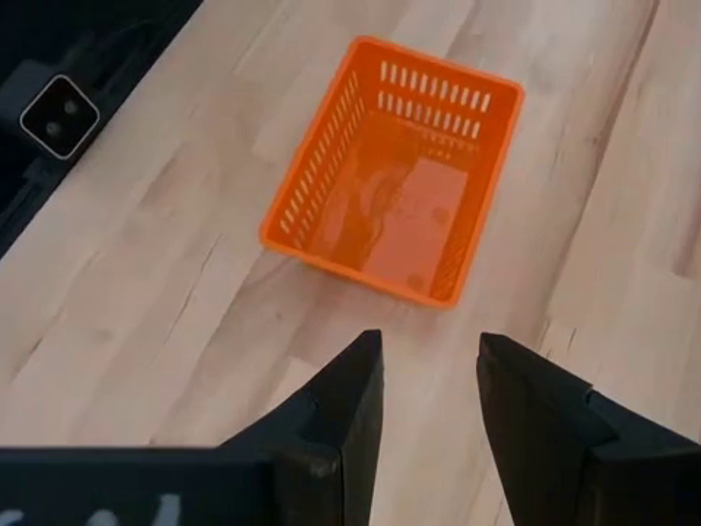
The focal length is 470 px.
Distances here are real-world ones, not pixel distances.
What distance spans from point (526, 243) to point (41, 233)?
0.320 metres

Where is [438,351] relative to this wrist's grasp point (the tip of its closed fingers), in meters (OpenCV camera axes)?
(0.035, 0.036, 0.182)

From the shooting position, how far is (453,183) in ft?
1.063

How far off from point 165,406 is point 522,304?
0.744 feet

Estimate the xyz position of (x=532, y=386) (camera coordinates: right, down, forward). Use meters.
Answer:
(0.030, 0.020, 0.074)

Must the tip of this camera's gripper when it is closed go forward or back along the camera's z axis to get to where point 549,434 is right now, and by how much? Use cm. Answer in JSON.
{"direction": "back", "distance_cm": 4.0}

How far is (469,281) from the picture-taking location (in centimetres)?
30.3

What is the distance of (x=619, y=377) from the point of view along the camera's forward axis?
0.915ft

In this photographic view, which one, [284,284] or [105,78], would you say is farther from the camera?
[105,78]

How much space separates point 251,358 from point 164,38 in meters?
0.257

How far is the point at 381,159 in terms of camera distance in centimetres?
33.1

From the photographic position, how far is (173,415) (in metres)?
0.285

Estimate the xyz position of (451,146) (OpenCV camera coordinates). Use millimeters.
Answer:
(73, -83, 331)

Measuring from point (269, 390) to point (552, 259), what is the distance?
0.200 metres

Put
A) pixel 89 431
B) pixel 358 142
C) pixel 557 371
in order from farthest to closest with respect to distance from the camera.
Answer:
pixel 358 142, pixel 89 431, pixel 557 371

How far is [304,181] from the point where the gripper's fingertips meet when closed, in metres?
0.194

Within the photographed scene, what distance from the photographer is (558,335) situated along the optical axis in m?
0.289

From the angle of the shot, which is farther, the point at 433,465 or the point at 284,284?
the point at 284,284

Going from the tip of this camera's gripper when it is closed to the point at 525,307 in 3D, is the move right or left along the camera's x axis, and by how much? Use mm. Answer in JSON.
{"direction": "right", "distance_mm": 92}

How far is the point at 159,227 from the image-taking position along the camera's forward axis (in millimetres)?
324

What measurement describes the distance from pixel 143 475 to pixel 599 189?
34.8 centimetres

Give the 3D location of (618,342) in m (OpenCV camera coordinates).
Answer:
(0.171, 0.051, 0.285)

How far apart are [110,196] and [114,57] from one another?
10.3 cm

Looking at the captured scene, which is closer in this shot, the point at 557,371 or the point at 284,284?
the point at 557,371

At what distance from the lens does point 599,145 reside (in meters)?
0.330

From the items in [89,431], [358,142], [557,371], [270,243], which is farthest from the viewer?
[358,142]

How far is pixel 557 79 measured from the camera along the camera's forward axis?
1.146 feet
